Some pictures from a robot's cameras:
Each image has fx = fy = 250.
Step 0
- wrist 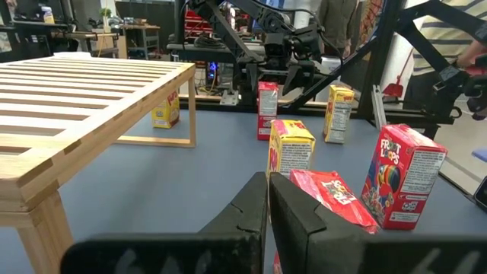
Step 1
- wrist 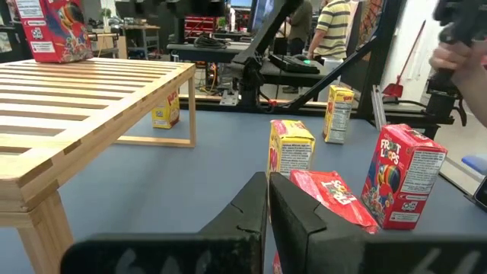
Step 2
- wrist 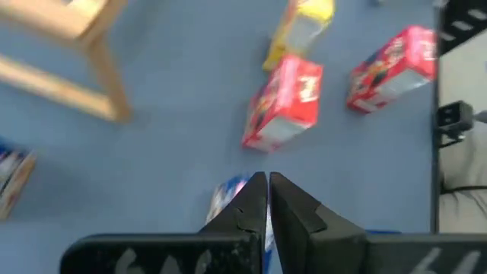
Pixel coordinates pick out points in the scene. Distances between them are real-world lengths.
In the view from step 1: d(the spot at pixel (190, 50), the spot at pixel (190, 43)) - 10.2cm
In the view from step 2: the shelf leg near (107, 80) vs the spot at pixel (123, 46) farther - the spot at pixel (123, 46)
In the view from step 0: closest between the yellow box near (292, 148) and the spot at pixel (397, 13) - the yellow box near (292, 148)
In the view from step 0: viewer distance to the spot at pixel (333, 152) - 53.5cm
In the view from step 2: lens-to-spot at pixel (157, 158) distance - 30.5cm
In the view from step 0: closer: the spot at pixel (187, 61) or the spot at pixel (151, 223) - the spot at pixel (151, 223)
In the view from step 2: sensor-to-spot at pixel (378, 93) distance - 35.3cm
